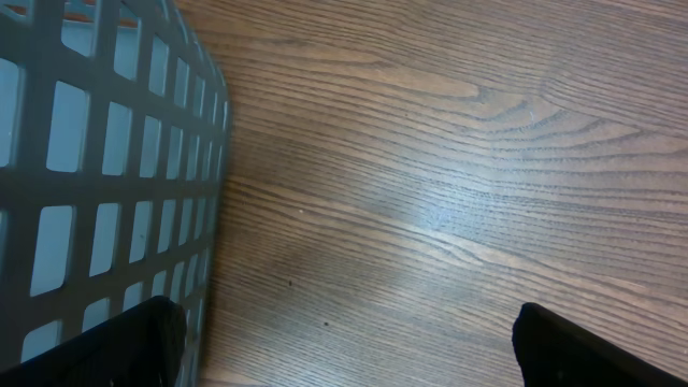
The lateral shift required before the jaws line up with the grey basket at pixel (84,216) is 9.0 cm to the left.
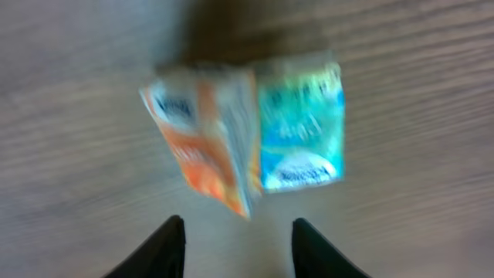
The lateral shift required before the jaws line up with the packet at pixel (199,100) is 1.8 cm to the left.
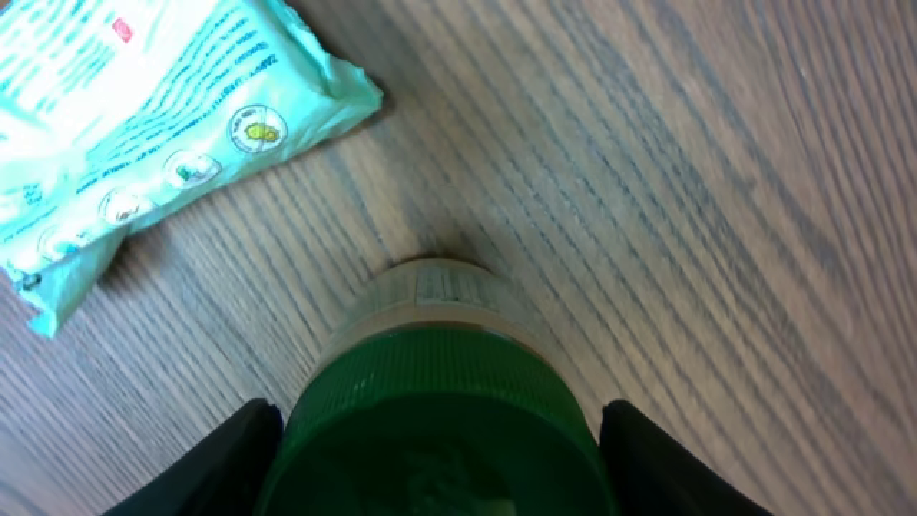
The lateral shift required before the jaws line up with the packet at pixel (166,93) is 7.1 cm to the left.
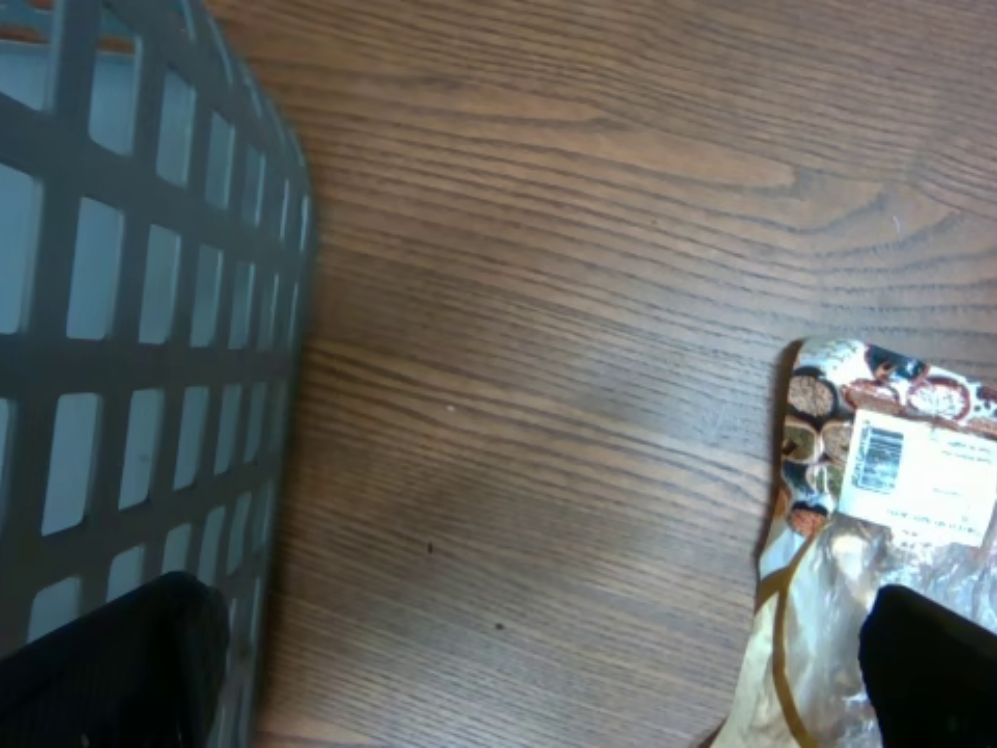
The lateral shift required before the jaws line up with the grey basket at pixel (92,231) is 8.7 cm to the left.
